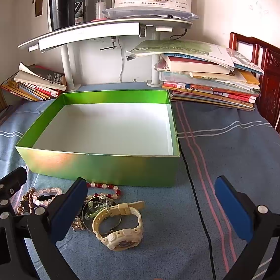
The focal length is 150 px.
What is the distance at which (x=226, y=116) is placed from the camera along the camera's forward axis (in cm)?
35.4

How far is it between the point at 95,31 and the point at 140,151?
26.9 centimetres

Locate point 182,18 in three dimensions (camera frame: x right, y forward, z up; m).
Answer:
(0.092, 0.257, 0.280)

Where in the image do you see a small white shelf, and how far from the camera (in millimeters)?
(104, 31), 248 millimeters

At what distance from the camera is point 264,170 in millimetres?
230

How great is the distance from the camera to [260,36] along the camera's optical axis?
411 mm

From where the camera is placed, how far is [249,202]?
6.2 cm

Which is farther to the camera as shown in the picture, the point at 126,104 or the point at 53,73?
the point at 53,73

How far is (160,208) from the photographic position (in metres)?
0.206

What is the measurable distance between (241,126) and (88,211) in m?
0.377

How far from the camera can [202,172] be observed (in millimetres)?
247

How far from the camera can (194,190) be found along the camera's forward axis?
0.734ft

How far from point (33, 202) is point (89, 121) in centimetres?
24.5

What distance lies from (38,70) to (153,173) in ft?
2.014

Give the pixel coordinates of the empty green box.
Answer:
(104, 167)

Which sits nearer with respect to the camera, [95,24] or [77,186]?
[77,186]

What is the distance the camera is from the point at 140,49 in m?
0.337

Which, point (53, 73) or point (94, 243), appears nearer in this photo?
point (94, 243)

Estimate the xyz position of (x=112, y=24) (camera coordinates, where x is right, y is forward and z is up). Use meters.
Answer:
(-0.060, 0.239, 0.230)
